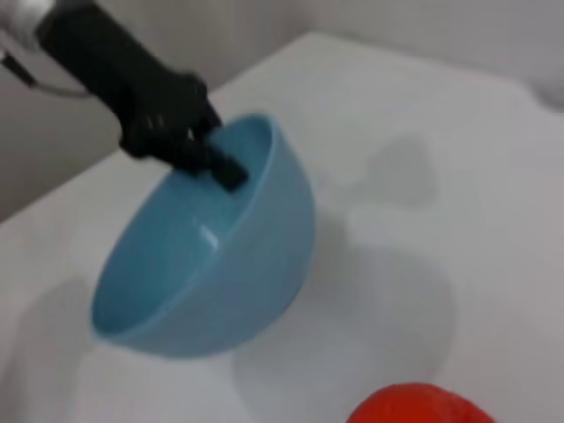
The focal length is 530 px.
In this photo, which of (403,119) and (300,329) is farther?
(403,119)

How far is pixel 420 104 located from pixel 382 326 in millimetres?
259

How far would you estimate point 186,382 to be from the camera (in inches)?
14.74

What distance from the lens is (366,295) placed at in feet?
1.213

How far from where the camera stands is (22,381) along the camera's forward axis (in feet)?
1.447

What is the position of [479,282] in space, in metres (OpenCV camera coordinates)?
(0.123, 0.045, 0.344)

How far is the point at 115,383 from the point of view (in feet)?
1.315

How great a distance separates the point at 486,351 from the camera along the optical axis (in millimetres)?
308

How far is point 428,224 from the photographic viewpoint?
398 millimetres

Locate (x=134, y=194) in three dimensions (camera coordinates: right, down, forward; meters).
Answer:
(-0.173, -0.021, 0.603)

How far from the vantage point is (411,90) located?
1.792 ft

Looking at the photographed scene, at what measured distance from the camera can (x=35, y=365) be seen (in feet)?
1.475

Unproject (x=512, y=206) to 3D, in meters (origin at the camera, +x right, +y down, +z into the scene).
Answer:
(0.159, -0.004, 0.382)

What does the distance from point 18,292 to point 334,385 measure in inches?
14.50

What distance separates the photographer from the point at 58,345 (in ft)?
1.500

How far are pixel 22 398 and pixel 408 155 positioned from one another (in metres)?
0.375

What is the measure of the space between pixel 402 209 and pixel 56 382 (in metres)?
0.305

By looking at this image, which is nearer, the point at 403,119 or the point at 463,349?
the point at 463,349

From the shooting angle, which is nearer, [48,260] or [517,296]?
[517,296]

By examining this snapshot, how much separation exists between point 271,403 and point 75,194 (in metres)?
0.431

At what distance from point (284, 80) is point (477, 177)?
333 millimetres
